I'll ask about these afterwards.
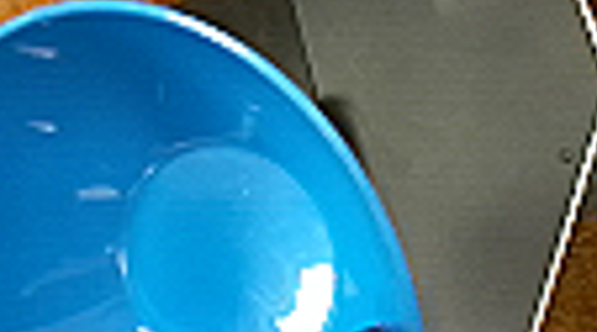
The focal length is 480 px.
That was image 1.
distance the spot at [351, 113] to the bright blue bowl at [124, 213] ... 0.28 metres
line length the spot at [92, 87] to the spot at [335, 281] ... 0.10 metres
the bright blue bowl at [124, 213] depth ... 0.18 metres
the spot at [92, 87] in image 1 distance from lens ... 0.14 metres
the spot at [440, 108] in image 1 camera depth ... 0.40 metres
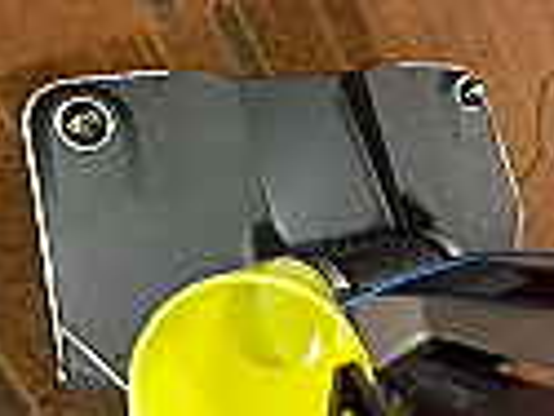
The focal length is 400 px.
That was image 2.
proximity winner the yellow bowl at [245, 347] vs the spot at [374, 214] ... the yellow bowl at [245, 347]
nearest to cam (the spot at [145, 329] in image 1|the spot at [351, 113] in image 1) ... the spot at [145, 329] in image 1
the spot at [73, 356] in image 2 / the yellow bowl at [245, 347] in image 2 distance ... 0.28 metres
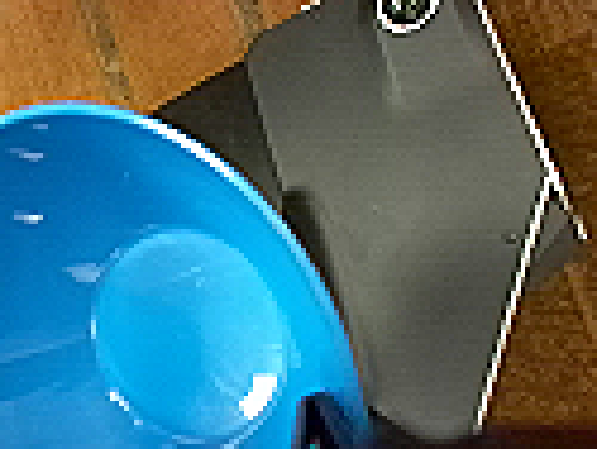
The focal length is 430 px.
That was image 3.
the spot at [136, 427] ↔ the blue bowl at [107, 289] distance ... 0.06 metres
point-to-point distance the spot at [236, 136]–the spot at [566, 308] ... 0.52 metres
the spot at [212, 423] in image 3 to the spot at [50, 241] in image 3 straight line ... 0.10 metres
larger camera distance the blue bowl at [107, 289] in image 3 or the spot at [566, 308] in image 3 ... the spot at [566, 308] in image 3
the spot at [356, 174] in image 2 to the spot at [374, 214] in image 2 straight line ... 0.06 metres
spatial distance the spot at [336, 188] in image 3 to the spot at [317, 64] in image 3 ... 0.13 metres
